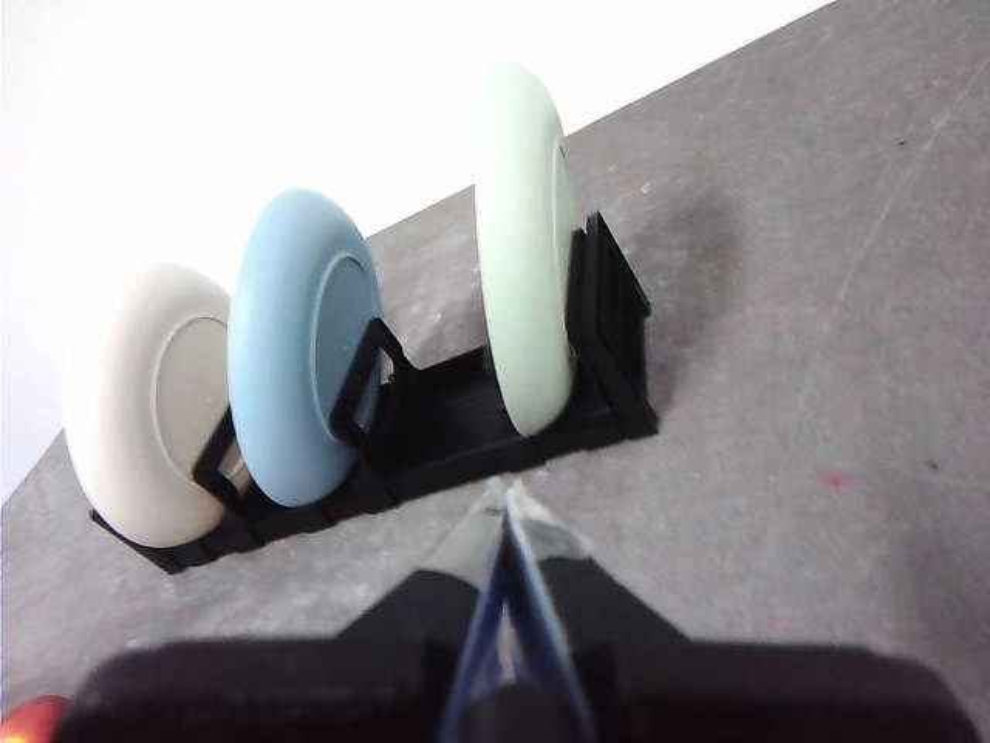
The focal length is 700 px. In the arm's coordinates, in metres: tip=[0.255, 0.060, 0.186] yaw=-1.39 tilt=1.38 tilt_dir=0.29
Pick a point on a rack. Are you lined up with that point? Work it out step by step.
Rack: at (463, 410)
Going straight down, the gripper lands: below the picture
Error right in the picture ≈ -0.118 m
Error up in the picture ≈ 0.287 m
Picture right, in the arm's axes = (cos(yaw), sin(yaw)) = (cos(-1.39), sin(-1.39)) = (0.180, -0.984)
Picture up, in the arm's axes = (-sin(yaw), cos(yaw)) = (0.984, 0.180)
Move = error right · picture right + error up · picture up = -0.118 · (0.180, -0.984) + 0.287 · (0.984, 0.180) = (0.261, 0.168) m
Goal = tip + move = (0.255, 0.060) + (0.261, 0.168) = (0.516, 0.228) m
Distance to move = √(0.261² + 0.168²) = 0.310 m
Lined up (within 0.02 m)? 0.310 ≥ 0.02, so no
